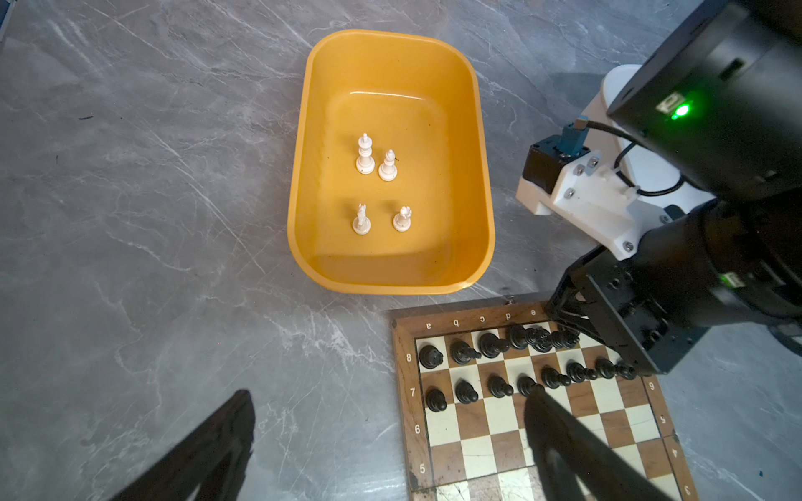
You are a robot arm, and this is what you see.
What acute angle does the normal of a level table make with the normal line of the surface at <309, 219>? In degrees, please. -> 83°
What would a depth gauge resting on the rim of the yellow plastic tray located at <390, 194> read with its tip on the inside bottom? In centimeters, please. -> 6.2 centimeters
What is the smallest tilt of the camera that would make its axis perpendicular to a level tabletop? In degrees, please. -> 19°
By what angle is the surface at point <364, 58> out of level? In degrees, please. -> 81°
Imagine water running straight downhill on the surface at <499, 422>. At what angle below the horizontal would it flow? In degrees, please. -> 1°
